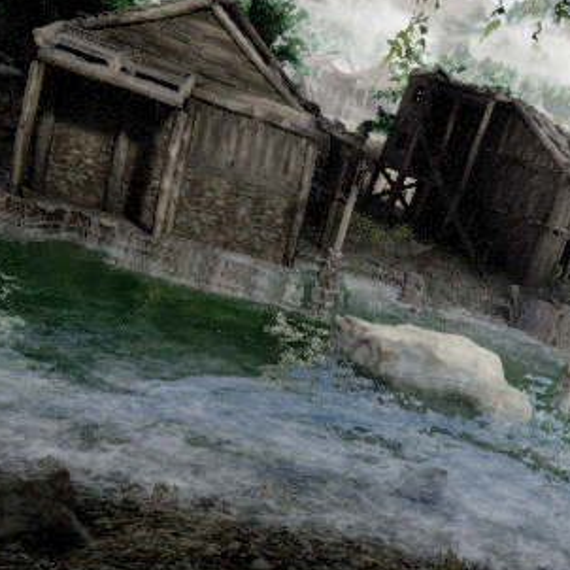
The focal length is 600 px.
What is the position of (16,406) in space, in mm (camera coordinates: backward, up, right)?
(-11375, -2196, -4590)

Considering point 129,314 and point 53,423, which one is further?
point 129,314

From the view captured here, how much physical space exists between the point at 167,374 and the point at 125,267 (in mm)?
9708

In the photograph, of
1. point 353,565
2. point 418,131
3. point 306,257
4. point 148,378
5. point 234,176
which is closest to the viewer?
point 353,565

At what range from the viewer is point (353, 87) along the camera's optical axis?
3058 inches

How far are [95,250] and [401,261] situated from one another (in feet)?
53.5

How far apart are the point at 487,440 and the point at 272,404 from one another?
20.6ft

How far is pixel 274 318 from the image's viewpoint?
74.3 feet

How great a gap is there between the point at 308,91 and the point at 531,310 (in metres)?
32.4

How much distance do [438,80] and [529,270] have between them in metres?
12.6

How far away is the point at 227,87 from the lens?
25.9m

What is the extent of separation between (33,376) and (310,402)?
20.3 feet

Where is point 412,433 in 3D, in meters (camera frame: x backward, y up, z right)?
(-15.12, -3.81, 3.28)

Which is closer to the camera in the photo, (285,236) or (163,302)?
(163,302)

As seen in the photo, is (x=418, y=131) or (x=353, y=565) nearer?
(x=353, y=565)

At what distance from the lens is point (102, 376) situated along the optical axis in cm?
1417

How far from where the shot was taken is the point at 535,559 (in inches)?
347

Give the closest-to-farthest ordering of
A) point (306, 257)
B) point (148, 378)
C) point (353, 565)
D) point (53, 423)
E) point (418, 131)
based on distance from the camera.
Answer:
point (353, 565)
point (53, 423)
point (148, 378)
point (306, 257)
point (418, 131)

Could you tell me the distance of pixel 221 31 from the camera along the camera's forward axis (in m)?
25.2

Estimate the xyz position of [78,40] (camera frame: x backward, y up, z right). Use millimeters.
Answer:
(-24401, 7974, -6683)

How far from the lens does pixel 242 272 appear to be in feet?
80.1

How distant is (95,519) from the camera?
748cm

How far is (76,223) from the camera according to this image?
2532 centimetres
